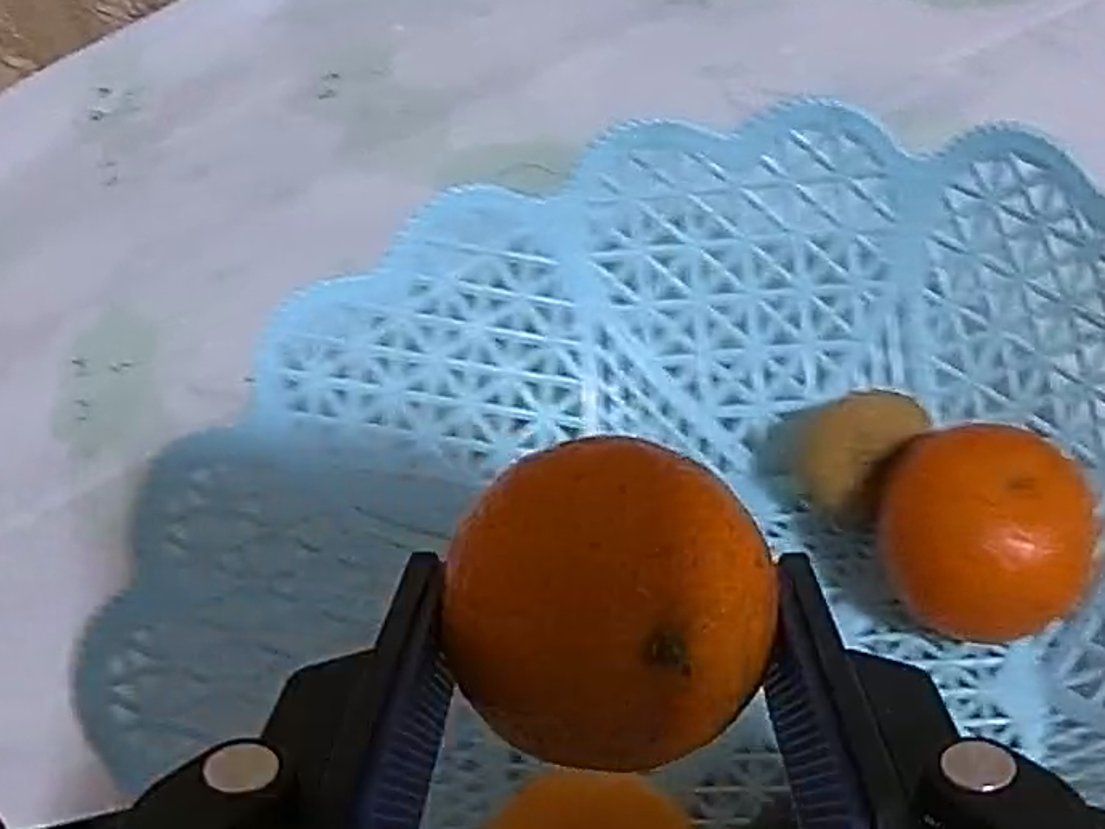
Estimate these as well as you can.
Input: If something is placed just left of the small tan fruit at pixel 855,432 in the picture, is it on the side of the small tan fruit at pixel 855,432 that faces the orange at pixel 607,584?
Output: yes
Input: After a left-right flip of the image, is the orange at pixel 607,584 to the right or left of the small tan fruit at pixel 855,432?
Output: right
